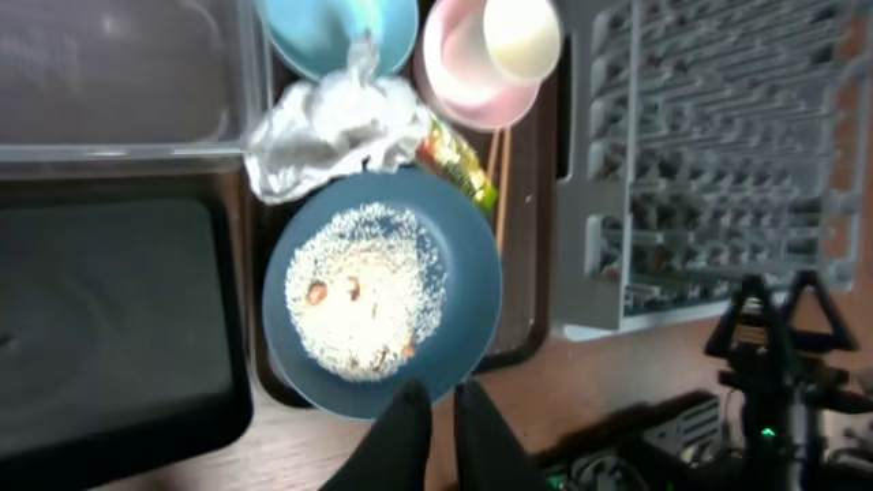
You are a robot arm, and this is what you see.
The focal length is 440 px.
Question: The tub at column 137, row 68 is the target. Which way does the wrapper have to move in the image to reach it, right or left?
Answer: left

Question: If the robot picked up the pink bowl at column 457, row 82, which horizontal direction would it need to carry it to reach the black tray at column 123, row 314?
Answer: left

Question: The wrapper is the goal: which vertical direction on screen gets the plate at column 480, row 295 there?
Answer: up

